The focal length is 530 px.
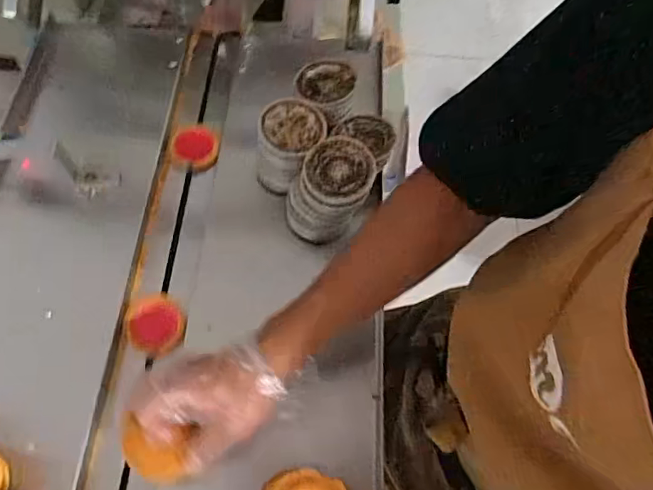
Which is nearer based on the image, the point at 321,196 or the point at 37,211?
the point at 321,196

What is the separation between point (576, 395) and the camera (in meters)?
0.283

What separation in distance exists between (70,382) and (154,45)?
548 millimetres

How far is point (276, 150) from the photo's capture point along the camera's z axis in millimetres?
581

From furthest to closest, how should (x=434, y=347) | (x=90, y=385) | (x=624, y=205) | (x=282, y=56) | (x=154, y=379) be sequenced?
(x=282, y=56) > (x=90, y=385) > (x=434, y=347) > (x=154, y=379) > (x=624, y=205)

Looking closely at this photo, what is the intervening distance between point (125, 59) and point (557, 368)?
793 millimetres

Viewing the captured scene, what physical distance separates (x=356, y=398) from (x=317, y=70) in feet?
1.325

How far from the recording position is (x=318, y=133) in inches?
23.61

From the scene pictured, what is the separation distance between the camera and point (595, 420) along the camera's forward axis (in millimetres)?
272

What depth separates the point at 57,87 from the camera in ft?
2.651

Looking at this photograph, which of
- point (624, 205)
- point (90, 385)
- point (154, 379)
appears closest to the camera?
point (624, 205)

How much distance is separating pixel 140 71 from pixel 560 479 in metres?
0.819

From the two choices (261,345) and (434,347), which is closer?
(261,345)

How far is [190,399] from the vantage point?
43.2 centimetres

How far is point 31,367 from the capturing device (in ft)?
1.912

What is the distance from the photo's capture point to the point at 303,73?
2.061 ft

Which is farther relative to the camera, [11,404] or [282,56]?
[282,56]

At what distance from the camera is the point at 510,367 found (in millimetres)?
358

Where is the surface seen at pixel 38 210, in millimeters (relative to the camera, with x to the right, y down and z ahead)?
(-378, -46, 647)

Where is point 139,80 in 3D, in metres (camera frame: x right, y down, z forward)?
(-0.324, -0.285, 0.868)

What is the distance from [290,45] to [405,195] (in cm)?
45.1

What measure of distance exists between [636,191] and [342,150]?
13.74 inches

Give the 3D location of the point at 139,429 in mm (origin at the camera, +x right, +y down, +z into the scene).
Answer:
(-163, 160, 444)
